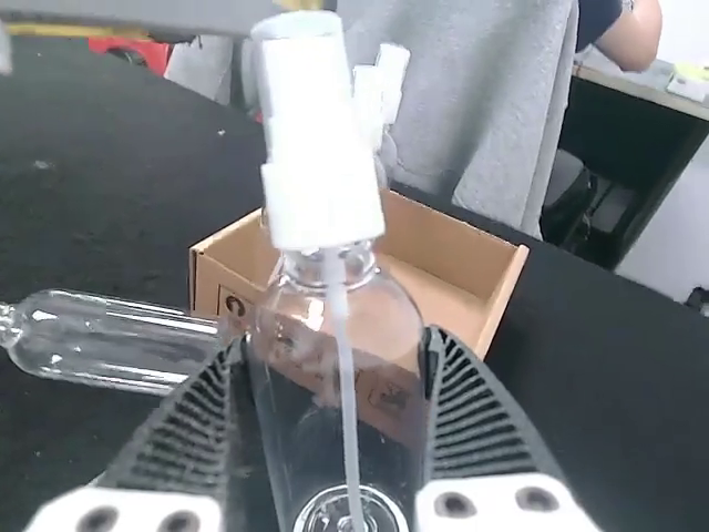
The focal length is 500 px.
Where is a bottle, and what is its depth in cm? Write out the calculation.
Location: (96, 340)
Endpoints: (100, 386), (114, 299)
Size in pixels = √((114 − 100)² + (386 − 299)²) = 88 px
True size ≈ 4.1 cm
Distance = focal length × true size / size in pixels = 500 × 4.1 / 88 = 23.3 cm
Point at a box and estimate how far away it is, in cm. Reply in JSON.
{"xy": [459, 272], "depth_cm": 37.9}
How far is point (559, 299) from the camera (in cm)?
37.9
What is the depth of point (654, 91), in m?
1.622
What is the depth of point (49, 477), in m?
0.203
